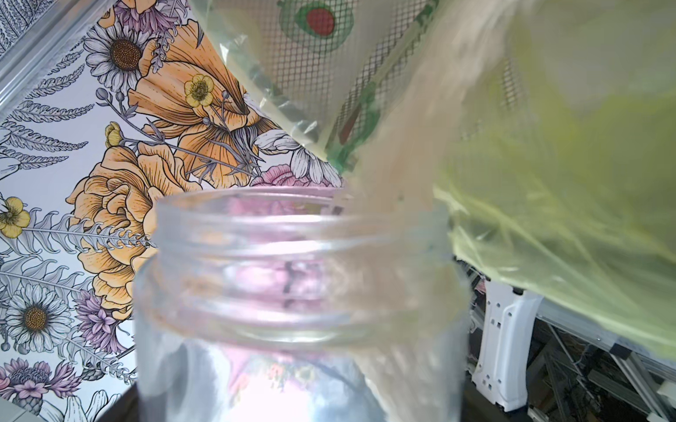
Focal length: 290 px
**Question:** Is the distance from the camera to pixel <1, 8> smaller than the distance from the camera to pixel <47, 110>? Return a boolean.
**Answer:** True

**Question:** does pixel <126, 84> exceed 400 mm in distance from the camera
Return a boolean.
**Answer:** True

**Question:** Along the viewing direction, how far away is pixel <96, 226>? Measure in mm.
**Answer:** 514

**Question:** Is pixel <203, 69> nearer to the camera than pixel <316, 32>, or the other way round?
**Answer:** pixel <316, 32>

